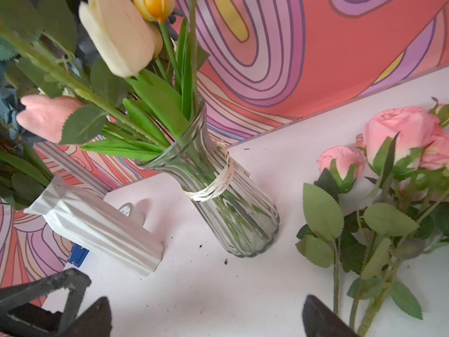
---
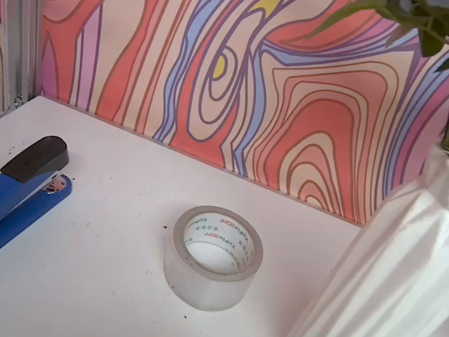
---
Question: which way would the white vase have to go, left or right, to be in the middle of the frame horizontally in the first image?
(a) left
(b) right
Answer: (b) right

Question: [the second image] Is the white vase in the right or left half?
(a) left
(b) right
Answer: (b) right

